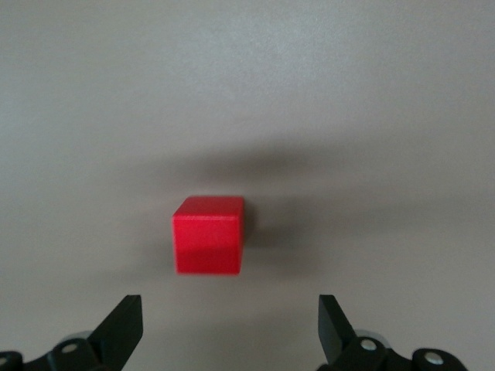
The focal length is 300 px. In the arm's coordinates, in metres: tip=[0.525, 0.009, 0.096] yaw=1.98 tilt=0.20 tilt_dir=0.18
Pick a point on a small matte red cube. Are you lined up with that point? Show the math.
Small matte red cube: pixel (206, 222)
Spot straight below the gripper: (238, 259)
Error right in the picture ≈ -0.019 m
Error up in the picture ≈ 0.028 m
Picture right, in the arm's axes = (cos(yaw), sin(yaw)) = (cos(1.98), sin(1.98)) = (-0.398, 0.917)
Picture up, in the arm's axes = (-sin(yaw), cos(yaw)) = (-0.917, -0.398)
Move = error right × picture right + error up × picture up = -0.019 × (-0.398, 0.917) + 0.028 × (-0.917, -0.398) = (-0.018, -0.029) m
Target = tip + move = (0.525, 0.009) + (-0.018, -0.029) = (0.507, -0.020) m
Distance to move = √((-0.018)² + (-0.029)²) = 0.034 m
Lined up (within 0.02 m)? 0.034 ≥ 0.02, so no
